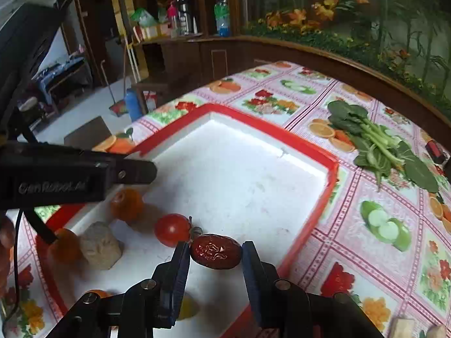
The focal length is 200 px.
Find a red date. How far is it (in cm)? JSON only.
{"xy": [211, 250], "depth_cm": 11.7}
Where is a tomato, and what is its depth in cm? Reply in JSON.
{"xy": [174, 227], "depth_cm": 15.6}
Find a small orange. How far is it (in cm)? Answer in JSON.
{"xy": [127, 205], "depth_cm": 17.9}
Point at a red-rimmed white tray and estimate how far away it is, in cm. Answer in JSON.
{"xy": [246, 179], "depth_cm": 21.5}
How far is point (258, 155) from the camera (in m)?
0.237
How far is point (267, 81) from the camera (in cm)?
37.9
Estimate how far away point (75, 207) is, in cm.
19.0
